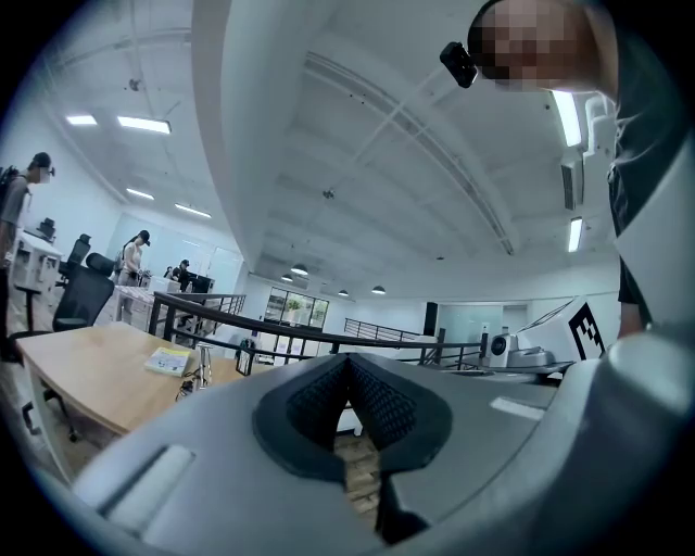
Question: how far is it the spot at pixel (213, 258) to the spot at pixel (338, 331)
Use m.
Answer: About 5.78 meters.

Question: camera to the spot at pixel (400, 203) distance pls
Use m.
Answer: About 3.28 meters.

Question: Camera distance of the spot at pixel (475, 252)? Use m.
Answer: About 4.32 meters.

